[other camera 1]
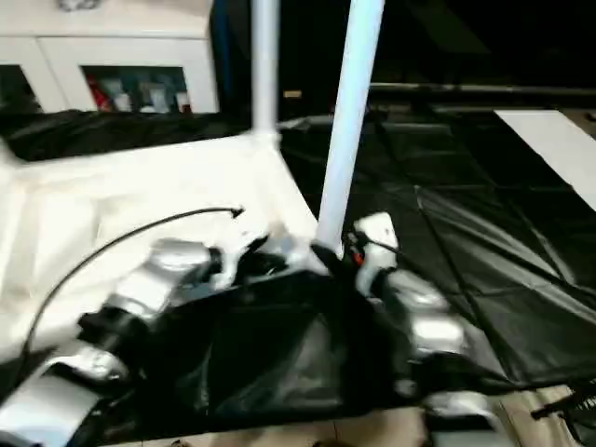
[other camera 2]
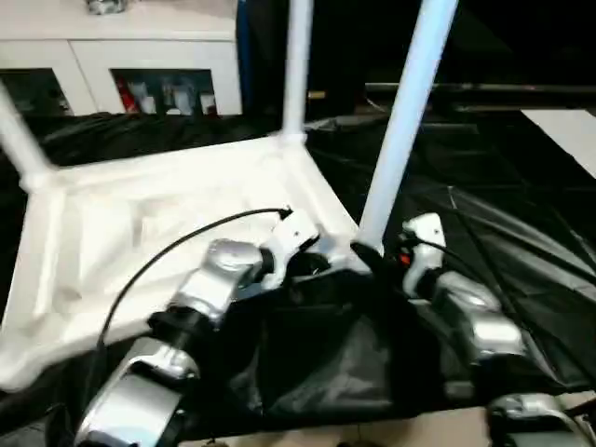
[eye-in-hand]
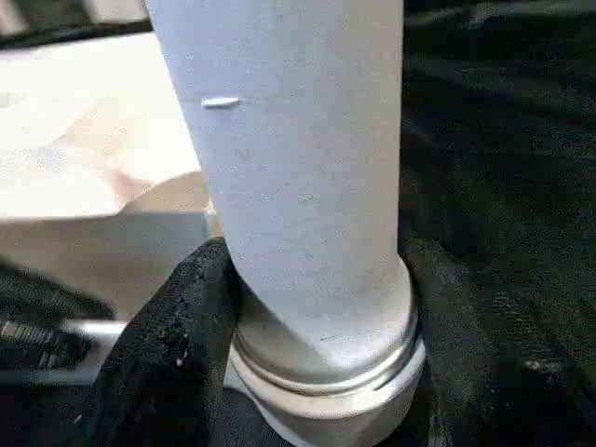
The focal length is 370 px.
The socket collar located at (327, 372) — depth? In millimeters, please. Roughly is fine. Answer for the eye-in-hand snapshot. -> 77 millimetres.
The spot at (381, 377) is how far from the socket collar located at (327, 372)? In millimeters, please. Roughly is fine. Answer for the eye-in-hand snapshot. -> 12 millimetres.
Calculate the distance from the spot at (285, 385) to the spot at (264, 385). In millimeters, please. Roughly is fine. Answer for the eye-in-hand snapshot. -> 5 millimetres.
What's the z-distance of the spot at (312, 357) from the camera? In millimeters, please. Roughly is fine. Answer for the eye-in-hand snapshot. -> 77 millimetres.
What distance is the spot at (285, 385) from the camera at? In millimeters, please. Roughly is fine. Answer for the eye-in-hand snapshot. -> 79 millimetres.
